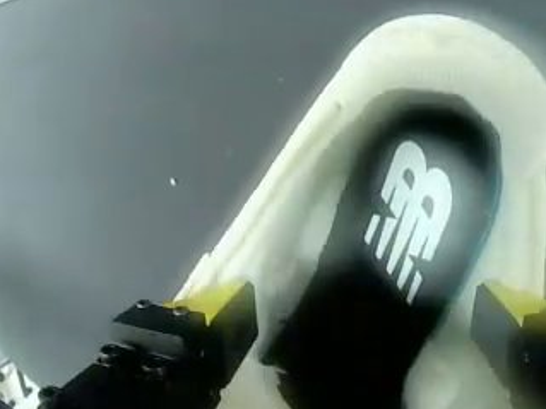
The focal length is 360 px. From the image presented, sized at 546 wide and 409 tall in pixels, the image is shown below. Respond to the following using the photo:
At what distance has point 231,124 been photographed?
0.190 meters

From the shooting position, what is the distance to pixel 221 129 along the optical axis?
0.192 metres

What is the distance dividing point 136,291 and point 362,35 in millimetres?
208

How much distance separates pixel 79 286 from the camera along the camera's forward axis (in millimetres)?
248

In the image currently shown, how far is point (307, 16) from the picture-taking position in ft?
0.559

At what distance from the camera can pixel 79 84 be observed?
22.6 cm

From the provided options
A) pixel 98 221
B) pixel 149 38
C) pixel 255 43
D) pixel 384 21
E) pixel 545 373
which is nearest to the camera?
pixel 545 373

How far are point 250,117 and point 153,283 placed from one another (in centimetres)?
12.1

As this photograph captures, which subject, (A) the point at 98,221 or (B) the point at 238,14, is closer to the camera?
(B) the point at 238,14

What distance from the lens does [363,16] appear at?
16.1 cm

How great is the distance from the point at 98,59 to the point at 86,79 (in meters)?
0.017

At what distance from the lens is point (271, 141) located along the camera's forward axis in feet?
0.604

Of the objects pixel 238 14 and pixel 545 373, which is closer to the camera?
pixel 545 373

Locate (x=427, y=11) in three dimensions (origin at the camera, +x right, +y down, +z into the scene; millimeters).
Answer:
(74, -97, 151)

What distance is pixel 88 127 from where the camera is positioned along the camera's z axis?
0.226 m

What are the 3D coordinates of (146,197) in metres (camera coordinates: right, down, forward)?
(-0.079, -0.002, 0.214)

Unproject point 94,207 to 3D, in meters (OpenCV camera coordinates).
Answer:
(-0.125, 0.006, 0.230)

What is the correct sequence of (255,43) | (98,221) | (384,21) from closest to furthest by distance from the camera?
(384,21) < (255,43) < (98,221)

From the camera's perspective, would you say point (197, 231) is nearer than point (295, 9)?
No

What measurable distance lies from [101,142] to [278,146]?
12.6 cm

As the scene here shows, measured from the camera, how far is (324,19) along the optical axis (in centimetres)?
16.8

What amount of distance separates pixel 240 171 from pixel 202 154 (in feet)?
0.081

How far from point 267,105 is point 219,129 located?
0.030 meters
